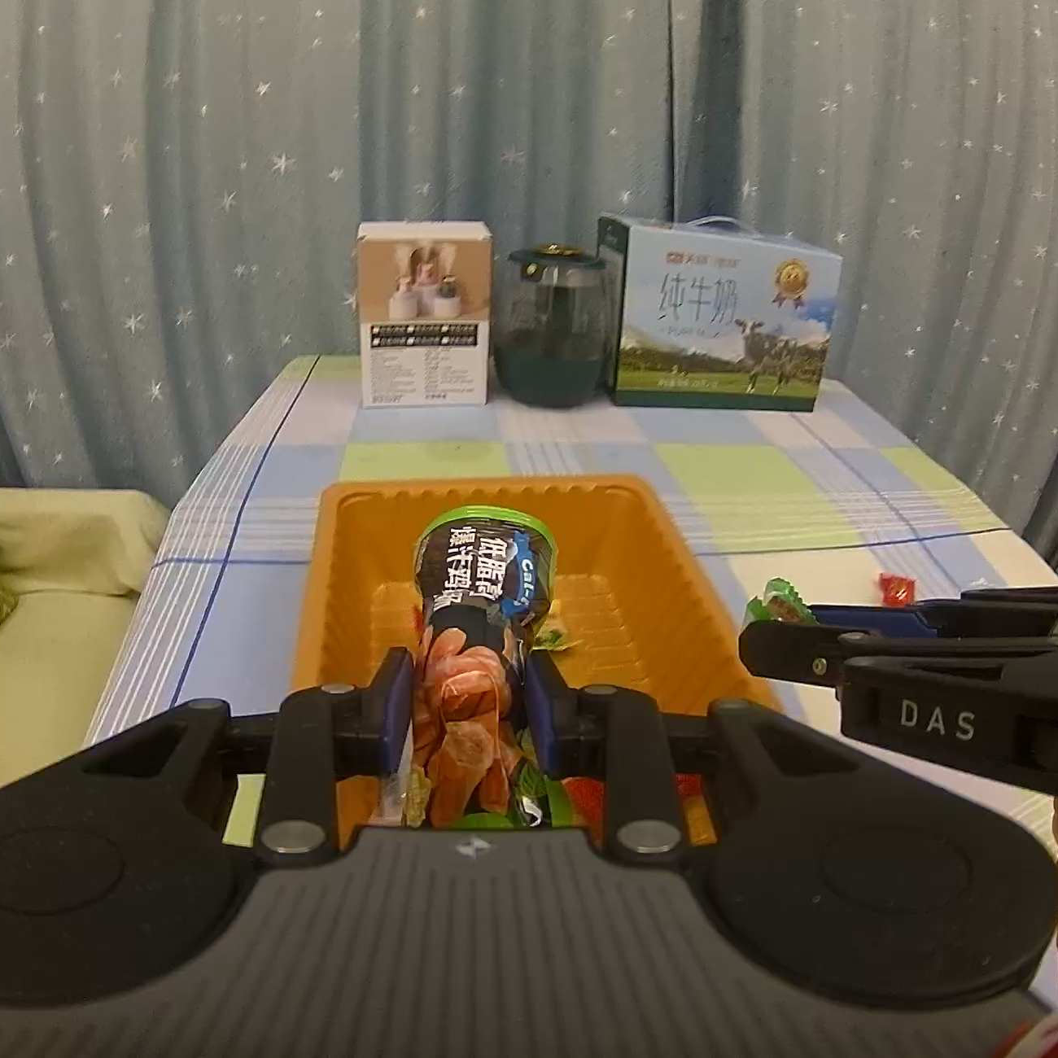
width of the dark jar at (553, 334)	103 millimetres.
nearer item, the milk carton at (724, 314) vs the long dark snack pack at (480, 619)	The long dark snack pack.
measured distance the white box at (425, 314) to the long dark snack pack at (480, 619)	501 millimetres.
